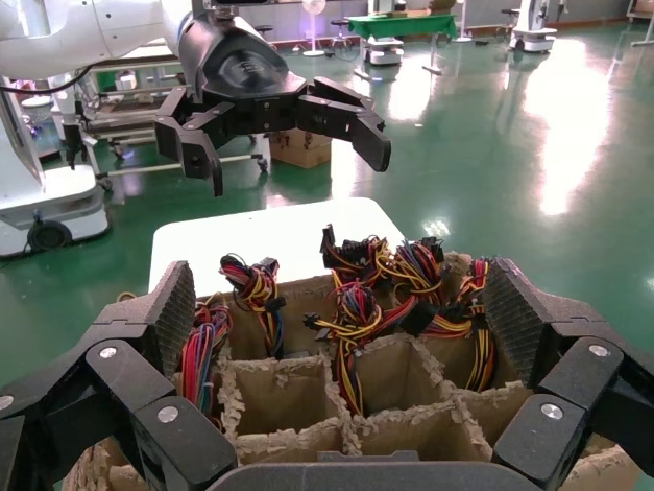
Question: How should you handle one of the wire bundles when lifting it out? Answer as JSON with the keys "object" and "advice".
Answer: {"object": "wire bundle", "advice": "Grip it gently around the thick gathered part, lift it straight up slowly, and check that no loose wires snag on the dividers or on nearby bundles."}

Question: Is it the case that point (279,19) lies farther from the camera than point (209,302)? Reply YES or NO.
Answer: YES

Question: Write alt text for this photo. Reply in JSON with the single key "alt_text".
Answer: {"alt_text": "Black gripper fingers frame a worn cardboard box with dividers holding bundles of colourful wires, with another robot gripper above and a shiny green floor behind."}

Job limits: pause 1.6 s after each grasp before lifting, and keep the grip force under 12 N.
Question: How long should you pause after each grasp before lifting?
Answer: 1.6 s

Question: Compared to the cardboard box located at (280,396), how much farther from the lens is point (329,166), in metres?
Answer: 2.93 m

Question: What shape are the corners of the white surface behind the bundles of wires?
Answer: Rounded

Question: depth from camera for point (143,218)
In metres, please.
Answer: 2.74 m

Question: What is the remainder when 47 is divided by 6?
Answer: The remainder is 5, because 6 times 7 is 42 and 47 minus 42 is 5.

